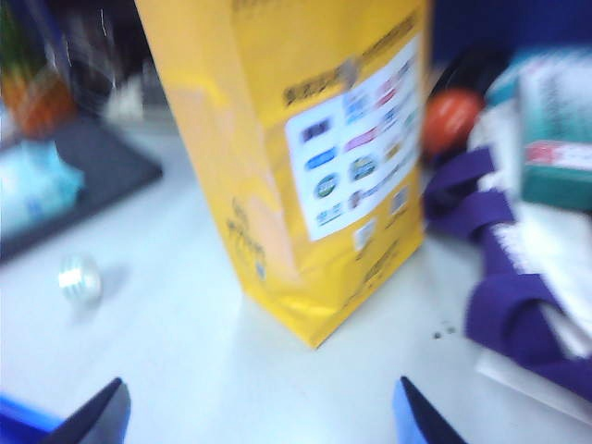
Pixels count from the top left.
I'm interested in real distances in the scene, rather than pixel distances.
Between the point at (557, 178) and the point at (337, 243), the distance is 16.4cm.
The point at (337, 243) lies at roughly 26.6cm from the camera.
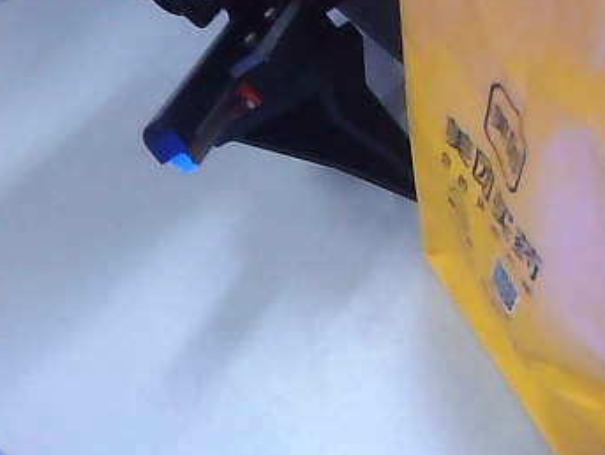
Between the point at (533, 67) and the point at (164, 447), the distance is 18.4cm.
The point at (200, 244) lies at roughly 31.3cm from the camera.
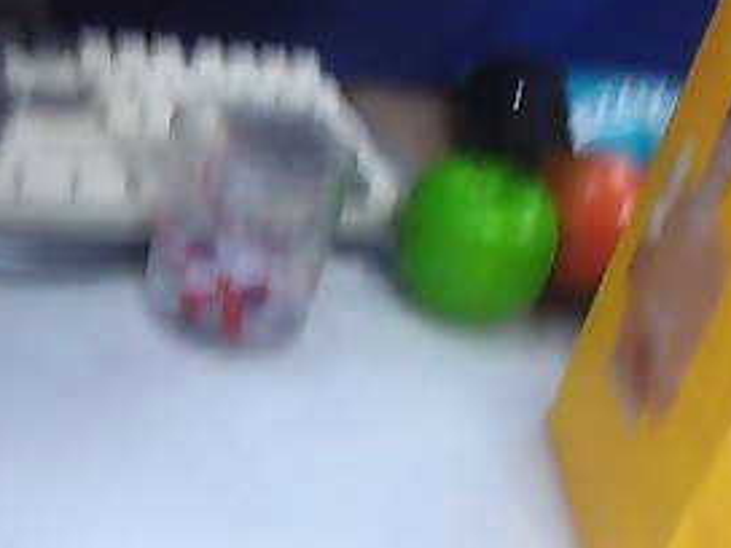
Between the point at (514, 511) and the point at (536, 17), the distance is 44.0cm.
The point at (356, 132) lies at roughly 66.2cm from the camera.
